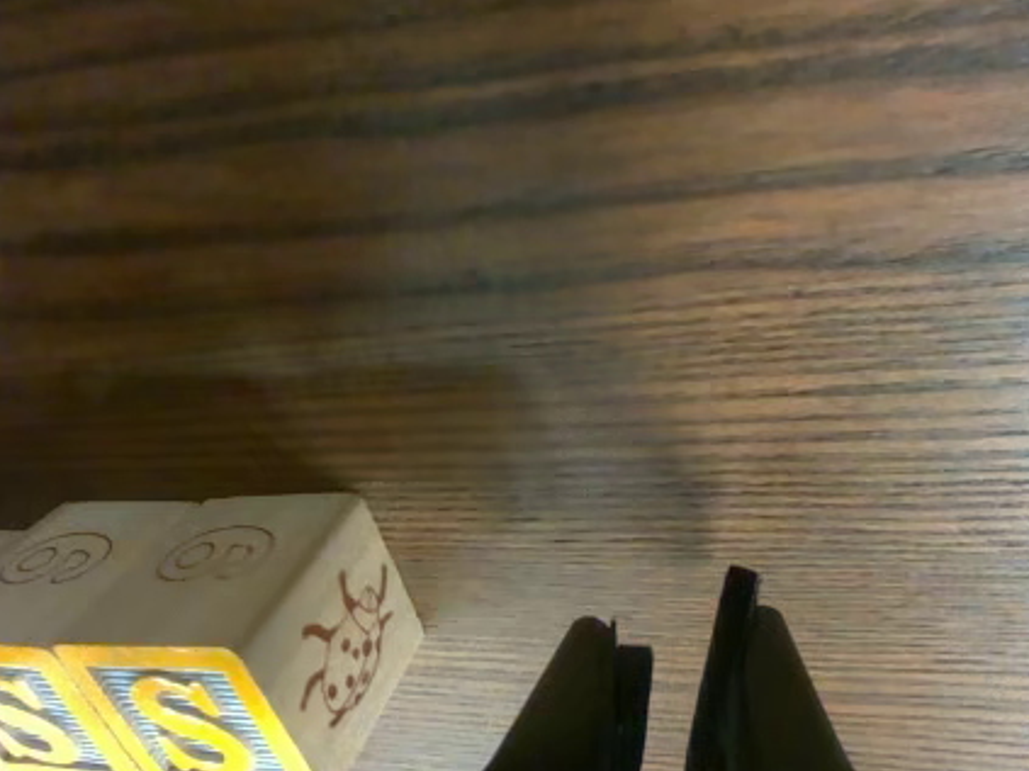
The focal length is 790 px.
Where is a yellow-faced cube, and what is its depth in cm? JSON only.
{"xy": [261, 628], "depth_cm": 9.6}
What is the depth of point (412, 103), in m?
0.09
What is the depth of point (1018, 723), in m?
0.11
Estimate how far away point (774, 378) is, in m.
0.09
